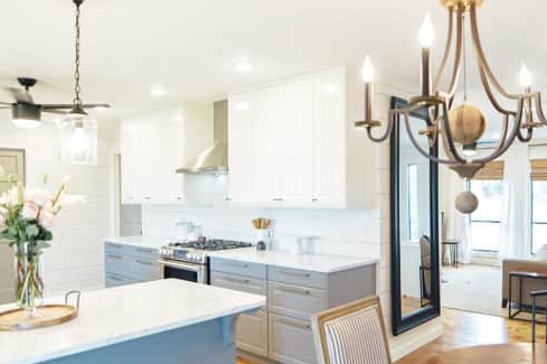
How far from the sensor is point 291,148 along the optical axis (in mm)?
4002

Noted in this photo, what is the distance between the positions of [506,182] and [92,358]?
788 cm

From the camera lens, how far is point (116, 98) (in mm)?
5176

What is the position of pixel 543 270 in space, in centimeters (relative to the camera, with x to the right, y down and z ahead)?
(303, 99, 479)

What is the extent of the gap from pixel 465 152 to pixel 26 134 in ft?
19.6

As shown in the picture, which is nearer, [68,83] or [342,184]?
[342,184]

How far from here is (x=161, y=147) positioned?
18.8ft

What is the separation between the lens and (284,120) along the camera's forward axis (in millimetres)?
4072

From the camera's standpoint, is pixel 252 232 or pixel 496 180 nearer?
pixel 252 232

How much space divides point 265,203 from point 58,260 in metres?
3.53

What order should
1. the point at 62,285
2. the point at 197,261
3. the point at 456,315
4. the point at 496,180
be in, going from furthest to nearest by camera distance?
the point at 496,180 → the point at 62,285 → the point at 456,315 → the point at 197,261

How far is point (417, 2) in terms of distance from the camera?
2.35 m

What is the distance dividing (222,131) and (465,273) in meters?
5.07

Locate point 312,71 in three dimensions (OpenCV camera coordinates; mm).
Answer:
(347, -890, 3783)

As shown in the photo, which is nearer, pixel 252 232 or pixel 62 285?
pixel 252 232

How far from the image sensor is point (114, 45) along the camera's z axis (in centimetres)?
339

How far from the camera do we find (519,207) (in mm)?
7915

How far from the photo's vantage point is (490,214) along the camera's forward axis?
8606mm

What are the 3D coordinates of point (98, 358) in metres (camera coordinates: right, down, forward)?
(-0.71, 0.75, 2.06)

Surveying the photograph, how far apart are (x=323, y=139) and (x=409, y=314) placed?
1745mm

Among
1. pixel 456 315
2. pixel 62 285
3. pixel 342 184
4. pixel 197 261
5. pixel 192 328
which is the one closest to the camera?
pixel 192 328

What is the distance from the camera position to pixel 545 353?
182 centimetres

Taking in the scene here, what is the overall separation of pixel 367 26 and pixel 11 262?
5344 millimetres
